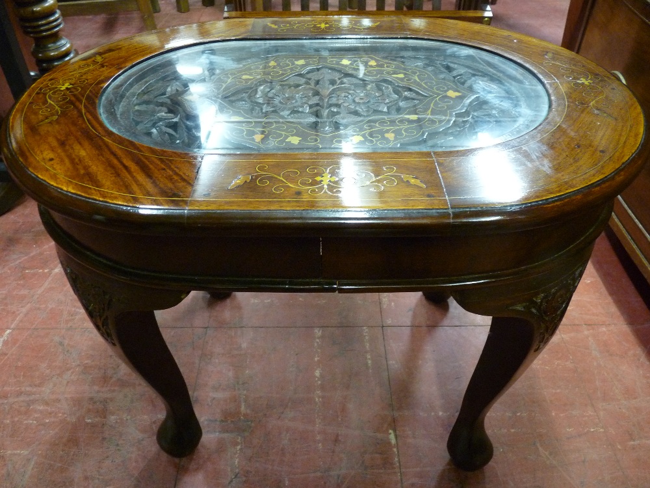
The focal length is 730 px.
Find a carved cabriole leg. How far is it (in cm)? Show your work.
Pixel: (506, 352)
Edges: (453, 459), (589, 248)
Span in the image = √((589 - 453)² + (459 - 248)²) = 251 px
Physical span ≈ 28.9 cm
Depth = focal length · physical span / span in the image = 730 · 28.9 / 251 = 84.1 cm
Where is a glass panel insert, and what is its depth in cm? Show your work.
Pixel: (324, 97)
Edges: (99, 100), (548, 97)
Span in the image = √((548 - 99)² + (100 - 97)²) = 449 px
Physical span ≈ 56.8 cm
Depth = focal length · physical span / span in the image = 730 · 56.8 / 449 = 92.3 cm
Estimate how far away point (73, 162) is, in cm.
76.5
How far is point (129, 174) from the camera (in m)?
0.750
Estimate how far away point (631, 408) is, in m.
1.060
